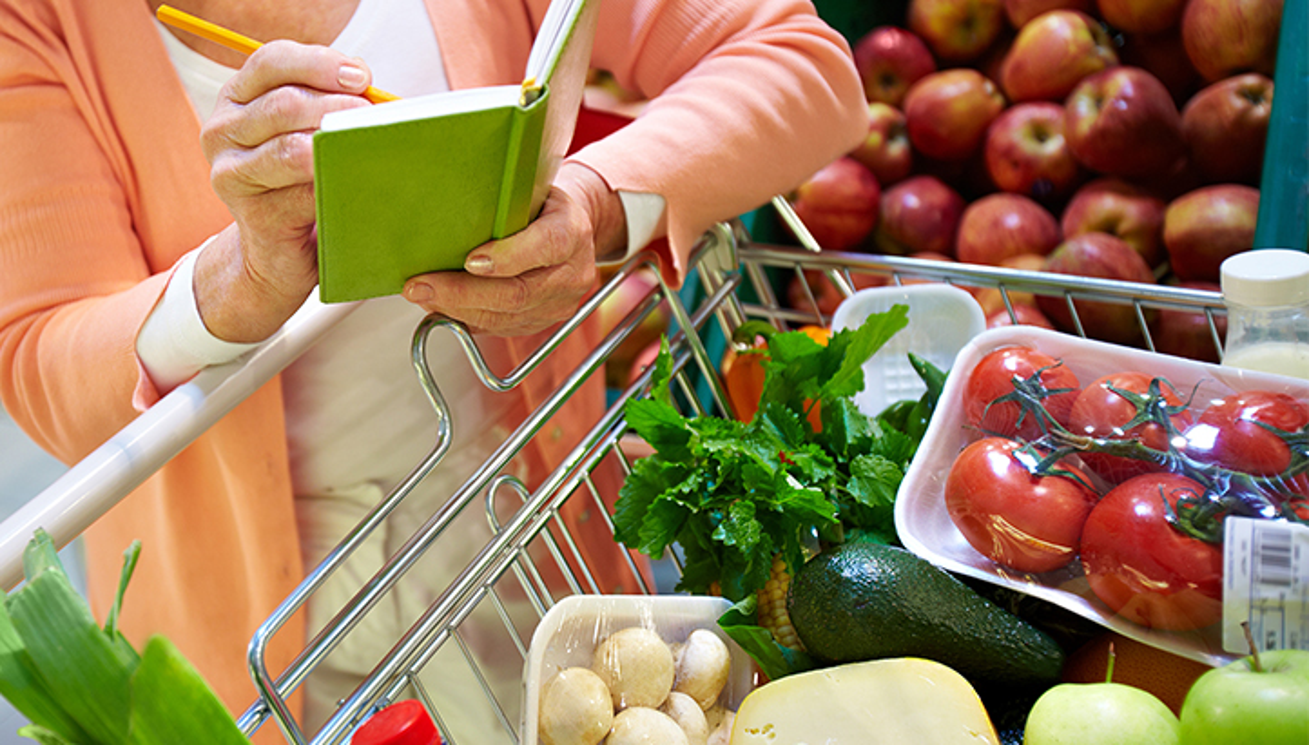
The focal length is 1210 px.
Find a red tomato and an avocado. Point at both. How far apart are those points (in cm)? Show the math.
Red tomato: pixel (1152, 557), depth ≈ 53.2 cm
Avocado: pixel (911, 617), depth ≈ 57.0 cm
Difference across the image ≈ 10.4 cm
Depth difference = 57.0 - 53.2 = 3.8 cm
Straight-line distance = √(difference across the image² + depth difference²) = √(10.4² + 3.8²) = 11.1 cm
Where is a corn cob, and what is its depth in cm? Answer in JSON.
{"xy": [778, 606], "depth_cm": 63.6}
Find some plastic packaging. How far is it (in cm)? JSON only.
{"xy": [920, 338], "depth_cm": 79.6}
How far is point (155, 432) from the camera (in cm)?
56.8
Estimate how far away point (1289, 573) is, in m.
0.499
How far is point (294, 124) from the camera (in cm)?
53.6
